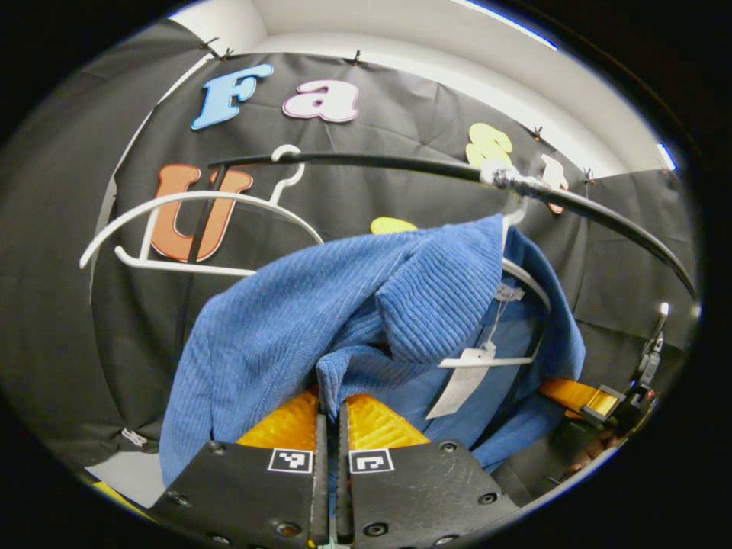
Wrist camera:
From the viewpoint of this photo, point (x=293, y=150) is 24 cm away.
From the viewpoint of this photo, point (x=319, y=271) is 12 cm away.
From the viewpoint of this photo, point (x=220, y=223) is 48 cm away.
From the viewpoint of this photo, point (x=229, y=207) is 48 cm away.
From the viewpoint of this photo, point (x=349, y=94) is 53 cm away.
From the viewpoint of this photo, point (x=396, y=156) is 19 cm away.
